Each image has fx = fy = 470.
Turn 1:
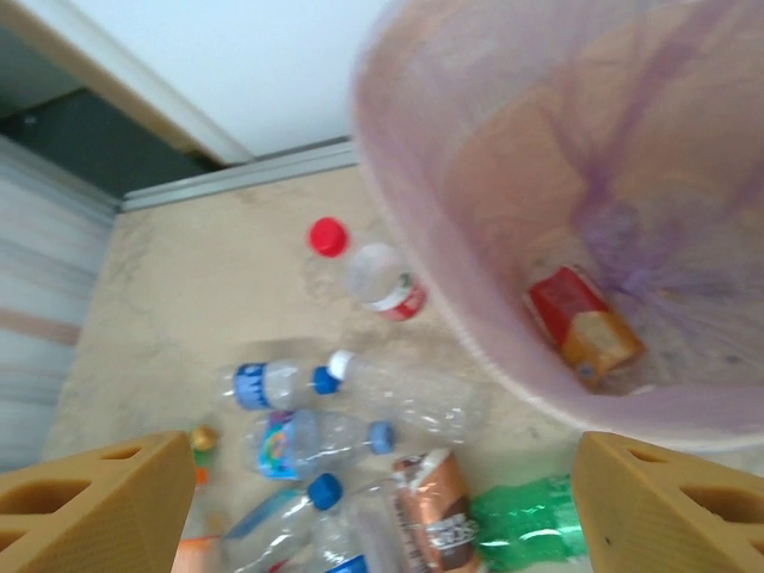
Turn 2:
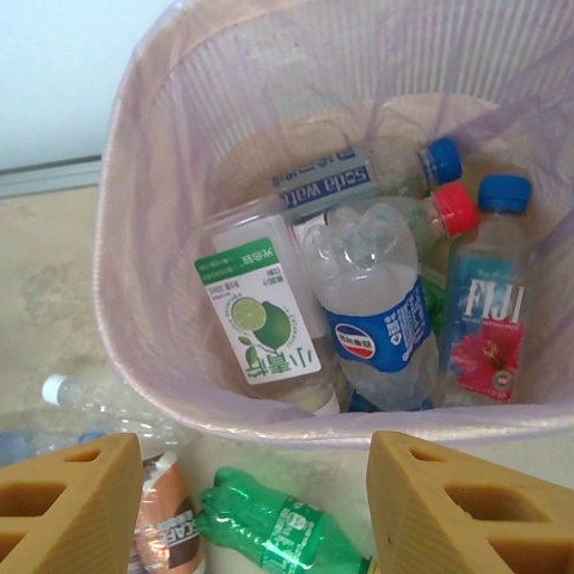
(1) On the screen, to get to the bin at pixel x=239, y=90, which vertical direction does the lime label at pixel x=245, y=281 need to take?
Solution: up
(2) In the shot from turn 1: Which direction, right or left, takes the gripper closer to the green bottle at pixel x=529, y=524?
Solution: right
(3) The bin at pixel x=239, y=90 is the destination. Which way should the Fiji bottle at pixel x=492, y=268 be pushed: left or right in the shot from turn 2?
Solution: left
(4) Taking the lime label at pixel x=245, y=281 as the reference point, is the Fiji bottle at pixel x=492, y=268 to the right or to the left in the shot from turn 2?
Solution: right
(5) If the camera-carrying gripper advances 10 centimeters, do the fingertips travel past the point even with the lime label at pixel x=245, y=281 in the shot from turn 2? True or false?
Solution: false
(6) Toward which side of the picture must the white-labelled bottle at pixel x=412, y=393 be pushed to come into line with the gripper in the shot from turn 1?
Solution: left
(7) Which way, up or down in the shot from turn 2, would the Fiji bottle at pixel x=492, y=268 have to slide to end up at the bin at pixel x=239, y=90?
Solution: up
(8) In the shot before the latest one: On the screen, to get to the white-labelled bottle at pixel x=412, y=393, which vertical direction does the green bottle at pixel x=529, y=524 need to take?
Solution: up
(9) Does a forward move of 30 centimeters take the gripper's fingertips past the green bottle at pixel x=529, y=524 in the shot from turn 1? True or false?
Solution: true
